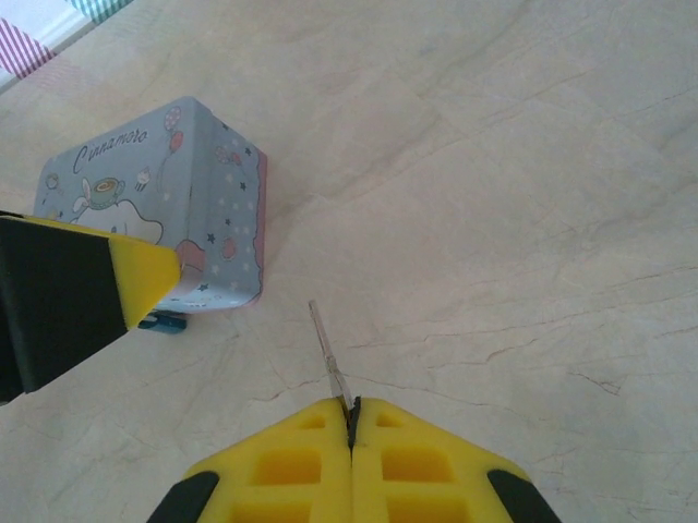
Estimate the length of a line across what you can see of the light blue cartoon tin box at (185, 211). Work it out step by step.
True size ≈ 16.2 cm
Edges: (91, 139), (263, 270)
Size in the image = sqrt((263 - 91)^2 + (270 - 139)^2) = 216 px
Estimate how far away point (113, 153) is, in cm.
29.8
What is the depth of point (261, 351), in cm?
29.1
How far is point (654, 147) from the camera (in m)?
0.210
